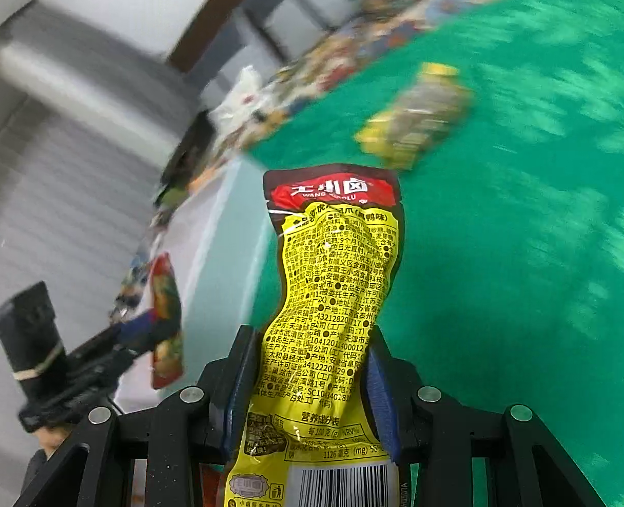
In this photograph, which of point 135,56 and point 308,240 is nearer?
point 308,240

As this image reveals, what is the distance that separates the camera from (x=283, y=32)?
1135mm

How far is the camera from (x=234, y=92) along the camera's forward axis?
1373mm

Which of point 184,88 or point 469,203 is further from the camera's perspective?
point 184,88

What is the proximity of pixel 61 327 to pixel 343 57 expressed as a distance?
2756 mm

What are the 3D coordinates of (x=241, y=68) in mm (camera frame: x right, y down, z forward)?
(-339, -901, 1319)

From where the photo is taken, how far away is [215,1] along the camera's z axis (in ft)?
3.793

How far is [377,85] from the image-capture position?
1.547 ft

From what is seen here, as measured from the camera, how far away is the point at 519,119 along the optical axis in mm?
244

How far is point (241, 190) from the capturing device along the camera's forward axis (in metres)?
0.512

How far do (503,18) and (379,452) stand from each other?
53.1 centimetres

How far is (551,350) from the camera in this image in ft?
0.520

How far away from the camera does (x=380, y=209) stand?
0.405ft

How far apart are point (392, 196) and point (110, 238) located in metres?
3.029

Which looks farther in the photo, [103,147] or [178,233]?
[103,147]

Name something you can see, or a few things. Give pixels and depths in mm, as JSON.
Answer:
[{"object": "yellow snack packet", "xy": [325, 354], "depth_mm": 97}]

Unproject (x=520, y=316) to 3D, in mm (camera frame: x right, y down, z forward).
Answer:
(149, 45, 186)
